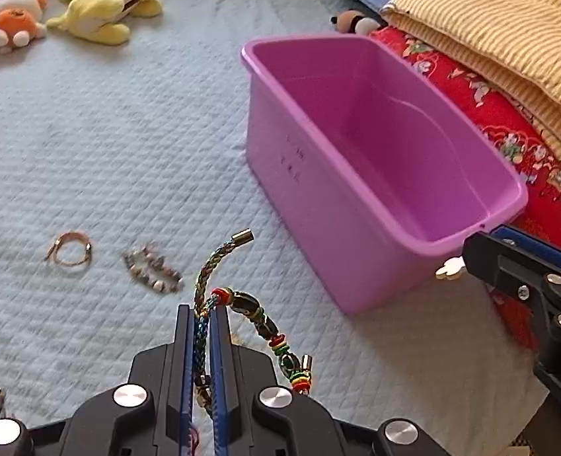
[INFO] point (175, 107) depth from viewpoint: 652 mm
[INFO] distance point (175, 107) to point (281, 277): 352 mm
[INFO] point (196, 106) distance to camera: 663 mm
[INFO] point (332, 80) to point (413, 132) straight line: 150 mm
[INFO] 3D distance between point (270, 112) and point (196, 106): 233 mm
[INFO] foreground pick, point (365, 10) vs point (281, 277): point (281, 277)
